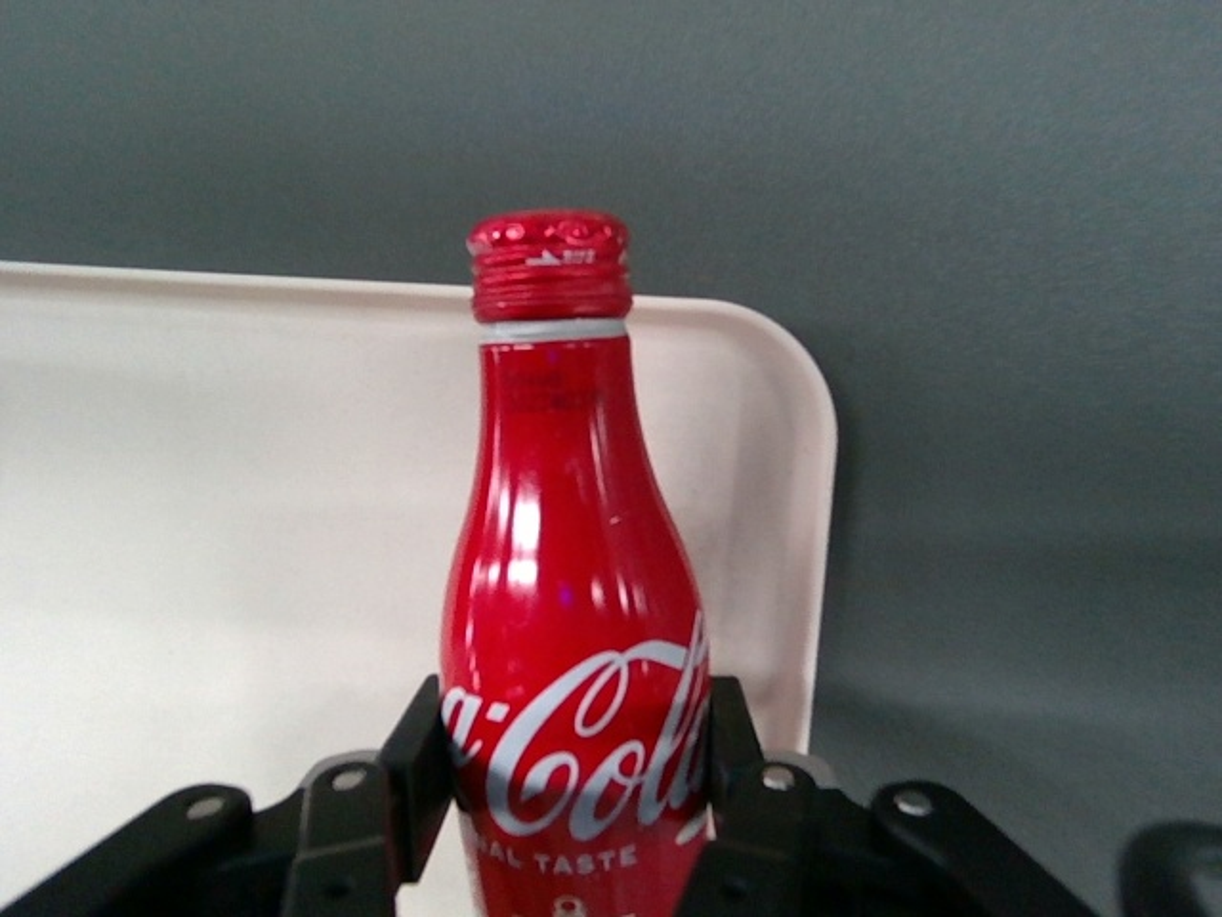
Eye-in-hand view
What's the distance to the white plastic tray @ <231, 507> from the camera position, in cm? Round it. ~22 cm
